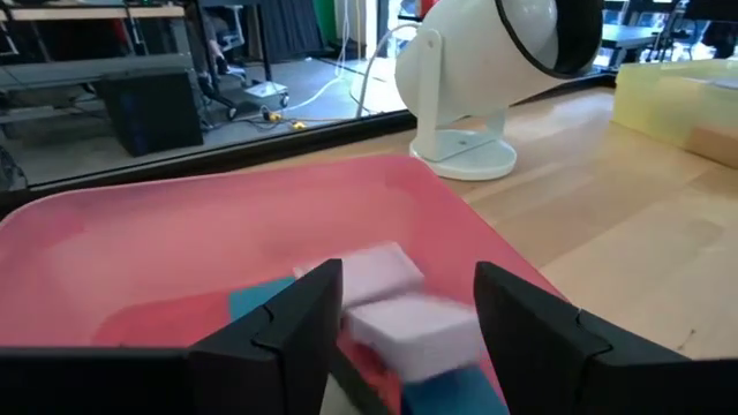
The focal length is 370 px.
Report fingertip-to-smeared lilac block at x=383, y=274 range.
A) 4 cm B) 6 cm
B) 6 cm
